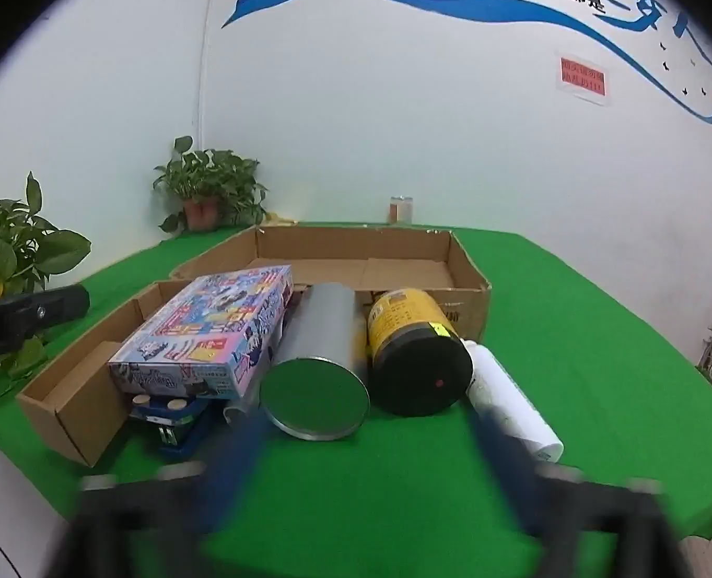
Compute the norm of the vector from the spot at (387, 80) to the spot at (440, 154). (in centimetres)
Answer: About 24.8 cm.
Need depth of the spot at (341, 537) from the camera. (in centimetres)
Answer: The camera is 13.6 cm from the spot at (341, 537).
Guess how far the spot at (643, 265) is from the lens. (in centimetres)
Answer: 76.5 cm, roughly.
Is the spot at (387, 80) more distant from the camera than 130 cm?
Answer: No
